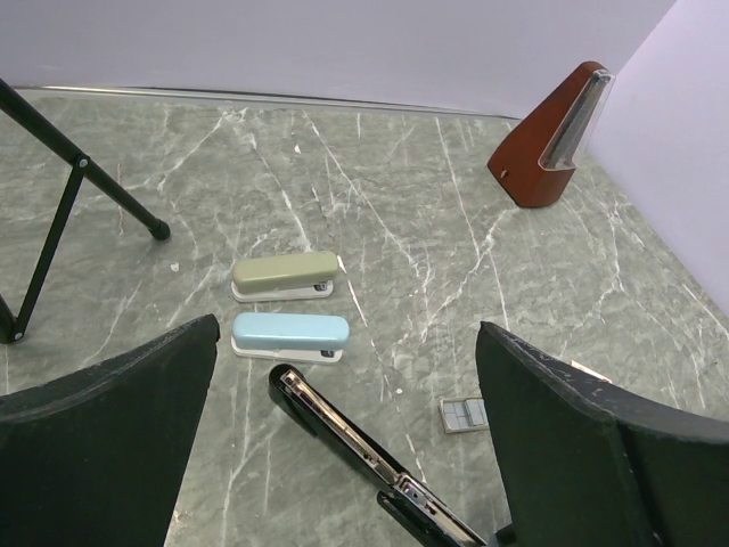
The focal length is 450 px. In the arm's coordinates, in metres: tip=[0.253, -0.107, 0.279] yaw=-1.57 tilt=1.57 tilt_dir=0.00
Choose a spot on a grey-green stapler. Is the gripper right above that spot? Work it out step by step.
Grey-green stapler: pixel (286, 275)
Where the gripper would land: (252, 503)
Offset right in the picture: about -0.005 m, after correcting for the viewing angle (in raw pixels, the point is right of the landing spot)
Offset up in the picture: about 0.195 m
Picture right, in the arm's axes = (cos(yaw), sin(yaw)) = (cos(-1.57), sin(-1.57)) = (0.001, -1.000)
Picture up, in the arm's axes = (-sin(yaw), cos(yaw)) = (1.000, 0.001)
Move = offset right * picture right + offset up * picture up = -0.005 * (0.001, -1.000) + 0.195 * (1.000, 0.001) = (0.195, 0.005) m
New position = tip + move = (0.253, -0.107) + (0.195, 0.005) = (0.448, -0.102) m
Distance to move = sqrt(0.195^2 + 0.005^2) = 0.195 m
Lined up (within 0.02 m)? 0.195 >= 0.02, so no
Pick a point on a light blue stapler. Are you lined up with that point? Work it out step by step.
Light blue stapler: pixel (291, 333)
Where the gripper would land: (252, 503)
Offset right in the picture: about 0.007 m
Offset up in the picture: about 0.131 m
Picture right, in the arm's axes = (cos(yaw), sin(yaw)) = (cos(-1.57), sin(-1.57)) = (0.001, -1.000)
Picture up, in the arm's axes = (-sin(yaw), cos(yaw)) = (1.000, 0.001)
Move = offset right * picture right + offset up * picture up = 0.007 * (0.001, -1.000) + 0.131 * (1.000, 0.001) = (0.131, -0.007) m
New position = tip + move = (0.253, -0.107) + (0.131, -0.007) = (0.384, -0.114) m
Distance to move = sqrt(0.131^2 + (-0.007)^2) = 0.131 m
Lined up (within 0.02 m)? 0.131 >= 0.02, so no
